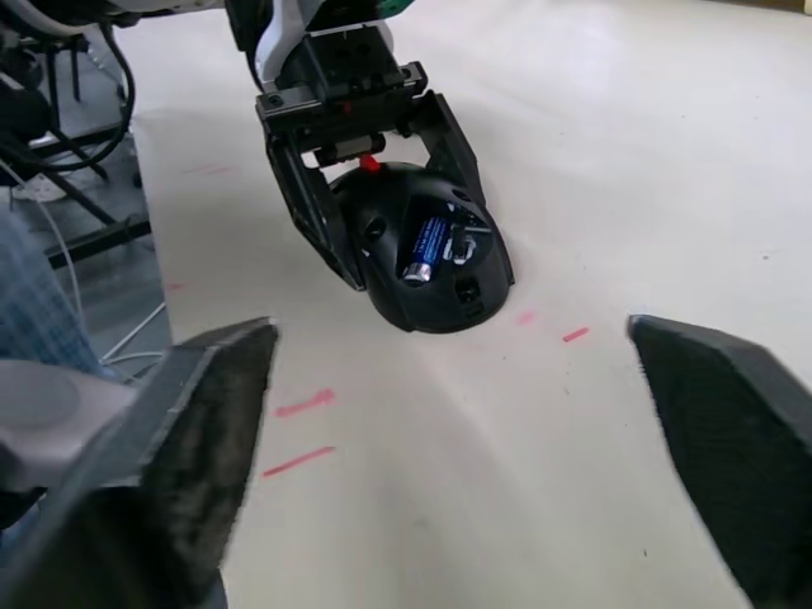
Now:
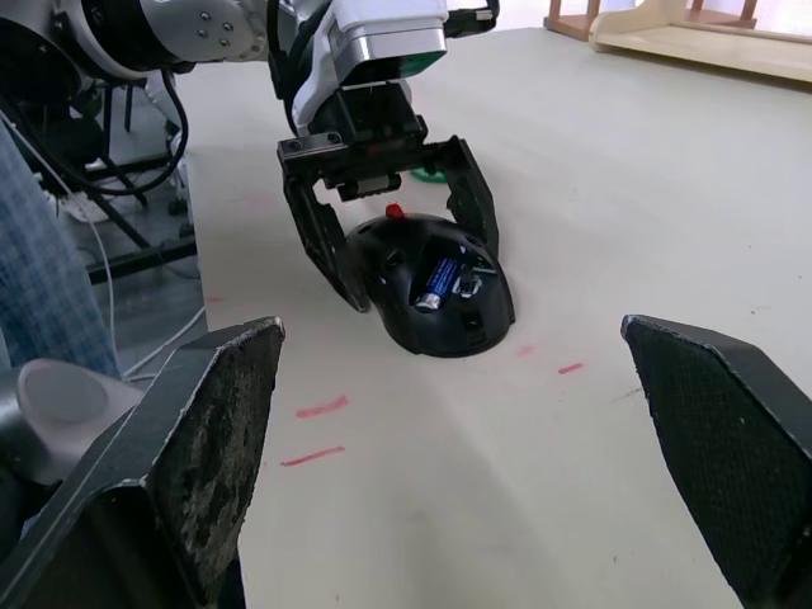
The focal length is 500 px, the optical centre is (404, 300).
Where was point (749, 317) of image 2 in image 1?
[761, 264]
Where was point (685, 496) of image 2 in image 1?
on the gripper
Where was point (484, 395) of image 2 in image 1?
[485, 373]
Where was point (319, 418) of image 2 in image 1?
[305, 414]
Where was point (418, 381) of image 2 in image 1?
[411, 362]
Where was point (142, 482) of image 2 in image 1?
on the gripper
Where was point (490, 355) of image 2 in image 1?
[488, 326]
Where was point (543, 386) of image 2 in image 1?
[549, 357]
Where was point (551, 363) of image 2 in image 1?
[554, 331]
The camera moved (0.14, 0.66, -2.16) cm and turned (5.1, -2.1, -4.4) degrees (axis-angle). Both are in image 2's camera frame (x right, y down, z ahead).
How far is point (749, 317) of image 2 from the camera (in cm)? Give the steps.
Match in image 1: (761, 264)
Lens distortion: small
With the camera's turn undone = (761, 264) rotated by (-5.1, 2.1, 4.4) degrees = (789, 337)
Disparity in x = 789 - 749 = 40 px
Pixels from centre = 789 - 404 = 385 px
Depth = (focal length × move right - pixels from centre × move ahead) / disparity = (500 × 0.14 - 385 × (-2.16)) / 40 = (70 - (-831.6)) / 40 = 901.6 / 40 = 22.5 cm
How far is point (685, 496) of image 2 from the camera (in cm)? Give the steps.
Match in image 1: it moves with the camera, so can't triangulate
Depth ≈ 8.1 cm
